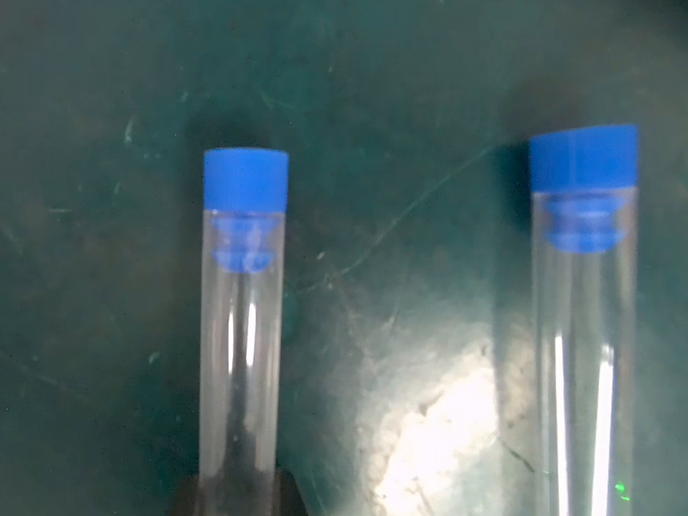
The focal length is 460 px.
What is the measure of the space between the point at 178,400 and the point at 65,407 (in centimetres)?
2.3

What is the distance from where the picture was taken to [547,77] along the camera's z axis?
0.094m

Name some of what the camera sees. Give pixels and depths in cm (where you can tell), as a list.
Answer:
- clear test tube [238, 362]
- bright blue stopper [246, 180]: 7.5 cm

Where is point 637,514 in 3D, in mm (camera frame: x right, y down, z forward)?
(56, 48, 107)

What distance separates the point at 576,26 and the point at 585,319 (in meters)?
0.050

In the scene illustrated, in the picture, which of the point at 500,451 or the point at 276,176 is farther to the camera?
the point at 500,451

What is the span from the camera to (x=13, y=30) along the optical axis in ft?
0.239

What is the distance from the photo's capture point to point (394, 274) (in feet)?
0.303

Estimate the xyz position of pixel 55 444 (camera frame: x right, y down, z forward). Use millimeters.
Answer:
(-58, 36, 82)

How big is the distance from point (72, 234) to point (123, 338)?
0.85 inches

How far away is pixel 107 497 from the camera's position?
0.085 metres

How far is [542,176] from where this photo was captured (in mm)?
89

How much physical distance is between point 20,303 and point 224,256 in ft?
0.140

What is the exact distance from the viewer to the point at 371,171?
0.089 meters

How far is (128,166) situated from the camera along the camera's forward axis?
8.0 cm

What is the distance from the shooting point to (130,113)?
79mm
